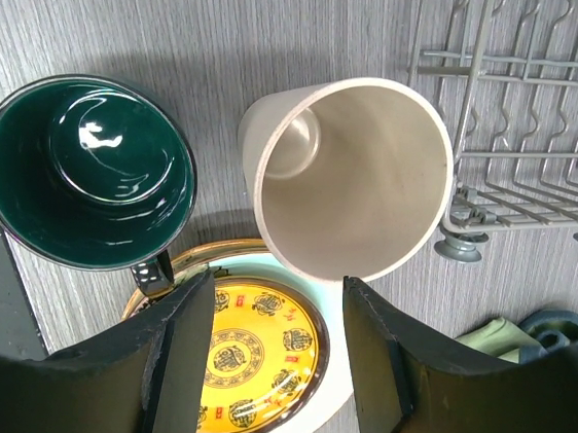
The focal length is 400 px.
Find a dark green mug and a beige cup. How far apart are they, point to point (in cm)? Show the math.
Dark green mug: at (88, 173), depth ≈ 24.3 cm
Beige cup: at (349, 157), depth ≈ 25.2 cm
Offset in the image plane ≈ 15.9 cm
Depth offset = 25.2 − 24.3 = 0.9 cm
Total distance = √(offset in the image plane² + depth offset²) = √(15.9² + 0.9²) = 15.9 cm
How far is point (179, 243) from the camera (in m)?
0.285
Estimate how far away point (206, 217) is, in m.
0.285
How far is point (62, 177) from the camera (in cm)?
23.6
